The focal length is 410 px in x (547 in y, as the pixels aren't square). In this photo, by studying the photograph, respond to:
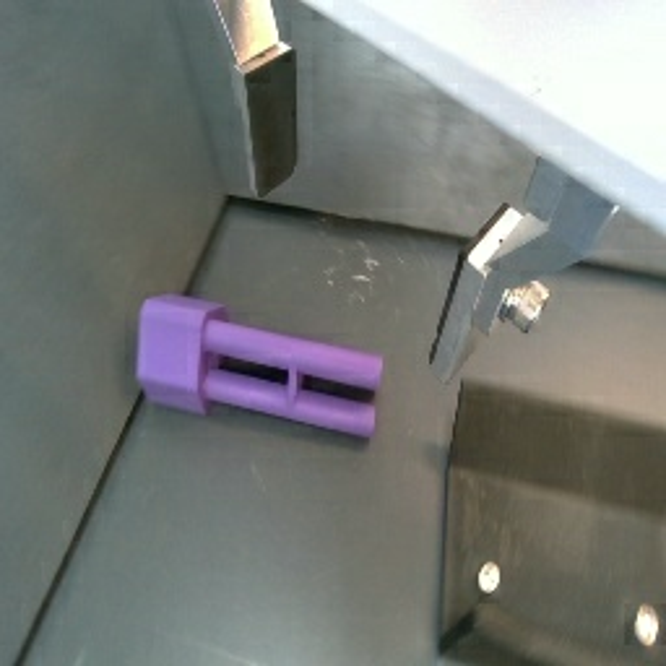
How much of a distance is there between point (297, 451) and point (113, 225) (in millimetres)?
173

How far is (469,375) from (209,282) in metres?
0.20

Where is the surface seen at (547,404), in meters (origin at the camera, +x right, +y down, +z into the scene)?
(0.125, 0.029, 0.228)

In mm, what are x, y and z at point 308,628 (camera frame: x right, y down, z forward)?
(-9, 116, 214)

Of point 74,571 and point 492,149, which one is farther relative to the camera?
point 492,149

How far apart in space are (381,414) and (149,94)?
0.26 meters

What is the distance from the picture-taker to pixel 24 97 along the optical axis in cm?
25.3

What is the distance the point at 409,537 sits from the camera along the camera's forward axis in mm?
234

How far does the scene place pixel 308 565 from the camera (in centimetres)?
22.8

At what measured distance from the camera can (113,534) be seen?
239mm

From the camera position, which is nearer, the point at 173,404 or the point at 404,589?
the point at 404,589

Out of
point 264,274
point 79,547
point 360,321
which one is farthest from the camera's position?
point 264,274

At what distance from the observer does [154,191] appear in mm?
309

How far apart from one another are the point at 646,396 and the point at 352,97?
0.877ft

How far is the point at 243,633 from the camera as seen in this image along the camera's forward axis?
0.21 m

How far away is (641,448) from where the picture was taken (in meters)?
0.22

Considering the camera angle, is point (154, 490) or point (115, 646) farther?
point (154, 490)

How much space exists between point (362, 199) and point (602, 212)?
261 millimetres

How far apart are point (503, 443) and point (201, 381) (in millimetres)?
184

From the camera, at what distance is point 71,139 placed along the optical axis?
26.9cm

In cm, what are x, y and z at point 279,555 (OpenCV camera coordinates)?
(-2.6, 9.4, 23.1)

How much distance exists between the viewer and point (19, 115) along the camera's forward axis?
249 millimetres

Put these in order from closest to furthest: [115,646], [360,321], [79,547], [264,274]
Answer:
1. [115,646]
2. [79,547]
3. [360,321]
4. [264,274]
